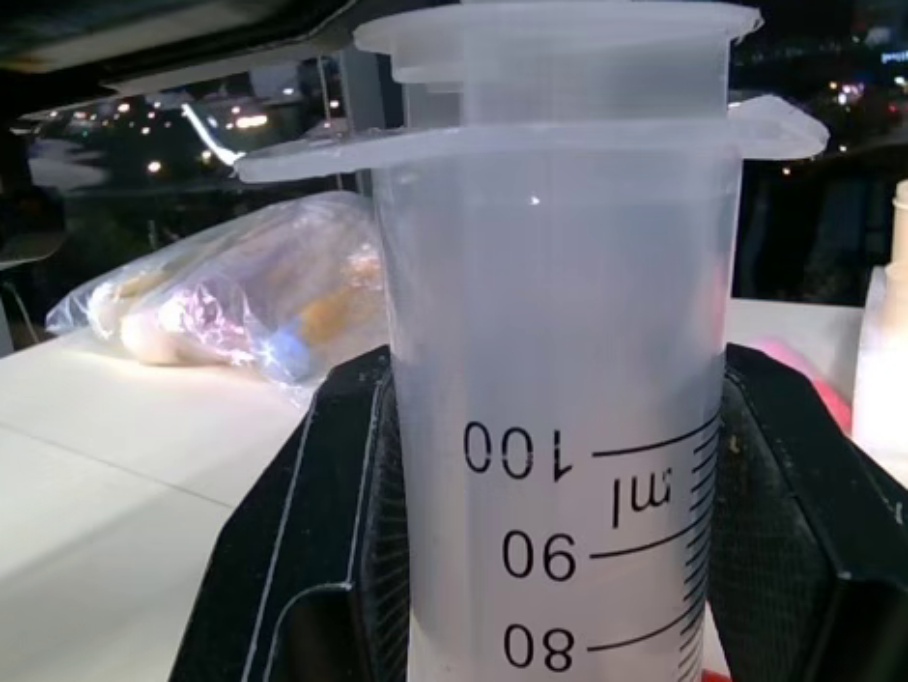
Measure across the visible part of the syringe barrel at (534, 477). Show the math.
Real span ~ 3.0 cm
Endpoints: (409, 480), (714, 475)
Span in the image = sqrt((714 - 409)**2 + (480 - 475)**2) = 305 px
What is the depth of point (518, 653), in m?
0.07
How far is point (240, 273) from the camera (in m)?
0.59
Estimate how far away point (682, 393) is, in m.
0.07
